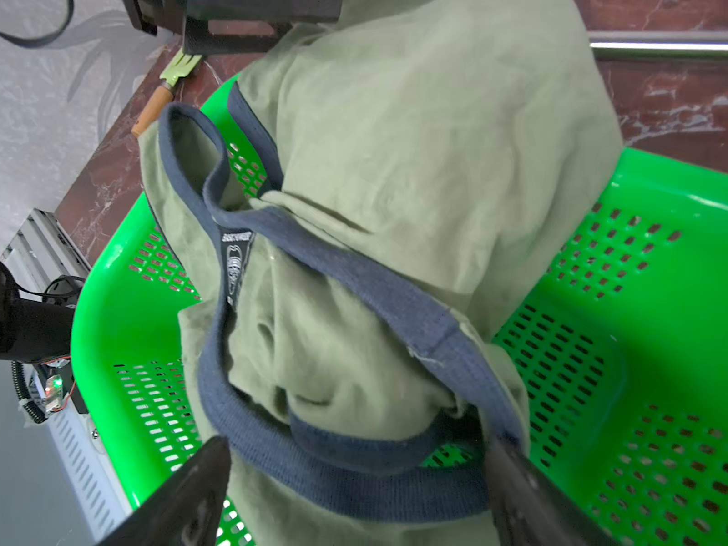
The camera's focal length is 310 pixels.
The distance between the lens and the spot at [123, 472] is 17 cm.
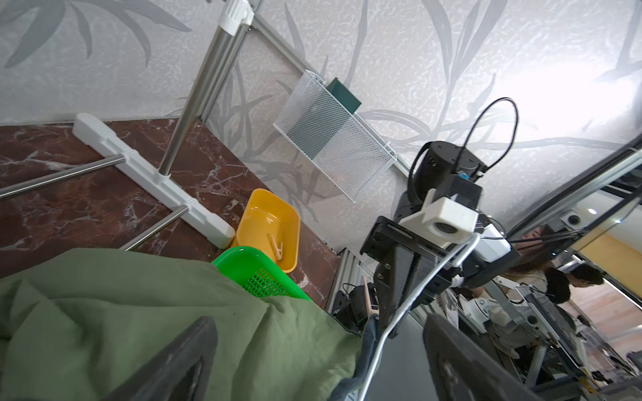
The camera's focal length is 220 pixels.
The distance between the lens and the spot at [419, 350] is 78 cm.
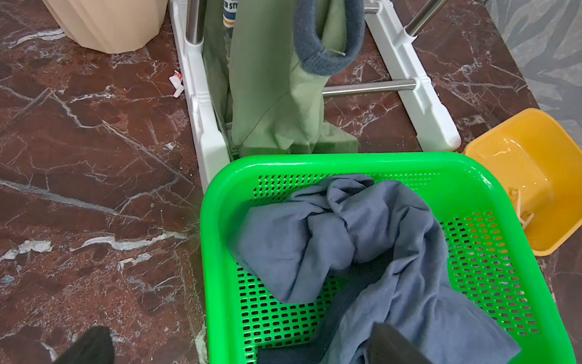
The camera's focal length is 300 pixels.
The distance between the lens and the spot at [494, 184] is 42 cm.
